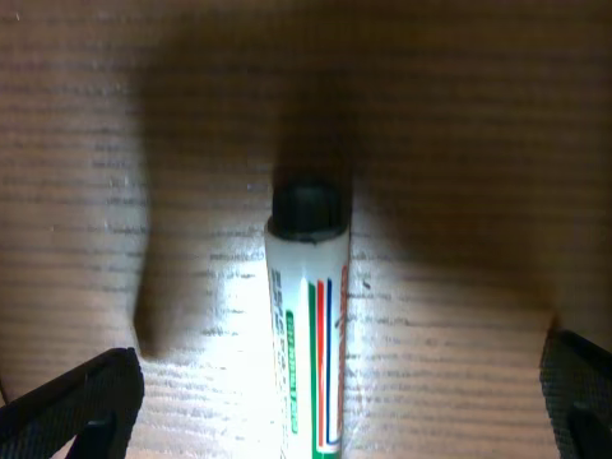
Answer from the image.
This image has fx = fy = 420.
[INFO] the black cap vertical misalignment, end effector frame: Up: 4 centimetres.
